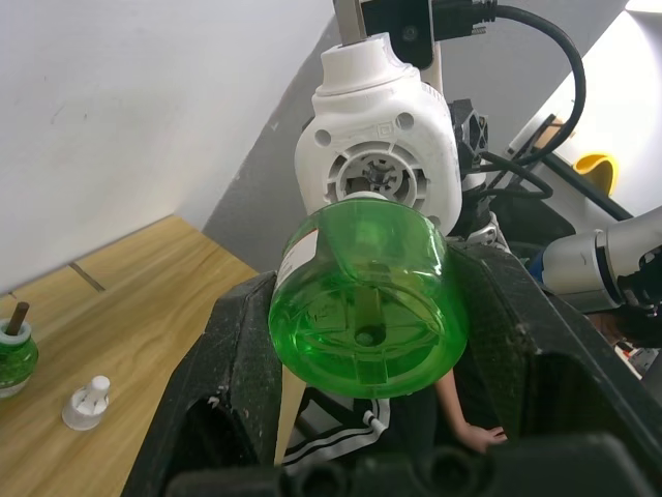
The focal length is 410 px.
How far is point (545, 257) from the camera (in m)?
0.347
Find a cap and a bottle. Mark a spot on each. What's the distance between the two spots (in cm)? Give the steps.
Cap: at (85, 401), depth ~ 27.8 cm
Bottle: at (363, 311), depth ~ 8.6 cm
Gap across the image ~ 20.2 cm
Depth gap = 27.8 - 8.6 = 19.2 cm
Total distance = sqrt(gap across the image**2 + depth gap**2) = sqrt(20.2**2 + 19.2**2) = 27.9 cm
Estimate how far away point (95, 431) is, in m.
0.283
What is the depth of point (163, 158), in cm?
49.7
